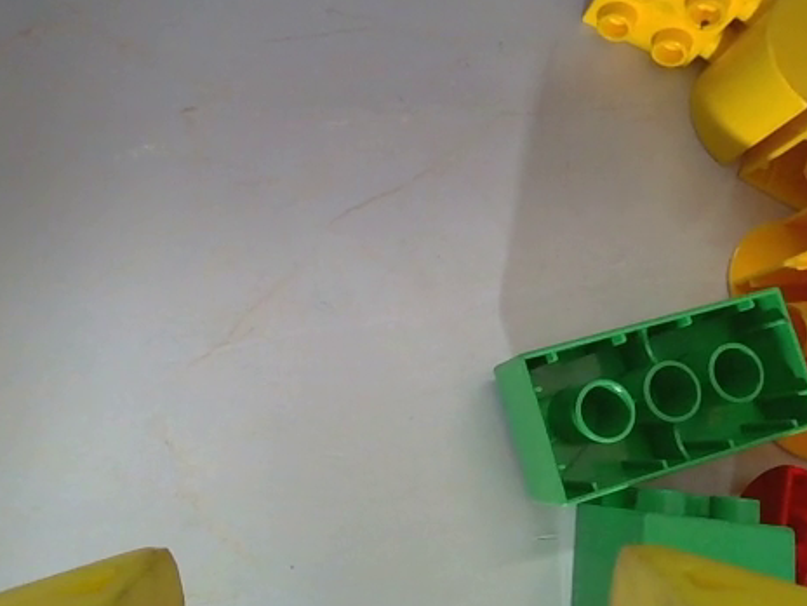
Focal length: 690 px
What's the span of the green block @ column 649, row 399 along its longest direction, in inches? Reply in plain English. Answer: The length of the green block @ column 649, row 399 is about 2.6 inches.
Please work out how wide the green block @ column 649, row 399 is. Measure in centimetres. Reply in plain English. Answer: The green block @ column 649, row 399 measures 3.1 centimetres across.
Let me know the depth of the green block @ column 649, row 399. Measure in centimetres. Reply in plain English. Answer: In this image, the depth of the green block @ column 649, row 399 is roughly 14.4 centimetres.
